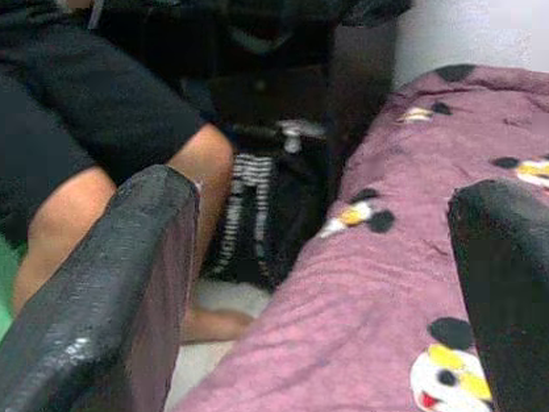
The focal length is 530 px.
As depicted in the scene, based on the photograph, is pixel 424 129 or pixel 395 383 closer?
pixel 395 383

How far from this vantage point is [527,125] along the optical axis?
1.008 m

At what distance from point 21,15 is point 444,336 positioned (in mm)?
759

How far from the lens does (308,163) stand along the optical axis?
1.142 metres

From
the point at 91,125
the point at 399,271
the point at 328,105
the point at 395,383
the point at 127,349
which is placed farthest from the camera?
the point at 328,105

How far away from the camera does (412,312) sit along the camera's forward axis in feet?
2.065

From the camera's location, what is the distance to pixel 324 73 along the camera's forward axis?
3.317 ft

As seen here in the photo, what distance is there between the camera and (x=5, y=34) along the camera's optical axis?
80.2cm

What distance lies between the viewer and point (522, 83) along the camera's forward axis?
111.4cm

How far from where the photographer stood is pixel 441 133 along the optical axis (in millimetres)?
992

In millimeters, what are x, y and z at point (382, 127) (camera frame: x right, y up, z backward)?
(232, 170, -1142)

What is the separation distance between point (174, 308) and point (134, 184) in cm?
2.0

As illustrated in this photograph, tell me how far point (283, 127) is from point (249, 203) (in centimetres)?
18.9

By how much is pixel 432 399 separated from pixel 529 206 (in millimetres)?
493

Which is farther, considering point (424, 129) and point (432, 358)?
point (424, 129)

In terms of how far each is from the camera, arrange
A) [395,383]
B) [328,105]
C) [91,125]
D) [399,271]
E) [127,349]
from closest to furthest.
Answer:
1. [127,349]
2. [395,383]
3. [399,271]
4. [91,125]
5. [328,105]

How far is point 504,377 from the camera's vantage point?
0.269 feet

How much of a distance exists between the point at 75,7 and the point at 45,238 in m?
0.425

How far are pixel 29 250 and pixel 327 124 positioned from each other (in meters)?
0.604

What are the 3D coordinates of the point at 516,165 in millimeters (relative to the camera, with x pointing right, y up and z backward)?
(405, 68, -887)

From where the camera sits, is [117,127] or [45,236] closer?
[45,236]

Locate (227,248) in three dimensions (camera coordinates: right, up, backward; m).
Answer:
(-0.107, -0.095, -1.218)

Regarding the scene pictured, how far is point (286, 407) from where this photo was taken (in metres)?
0.527
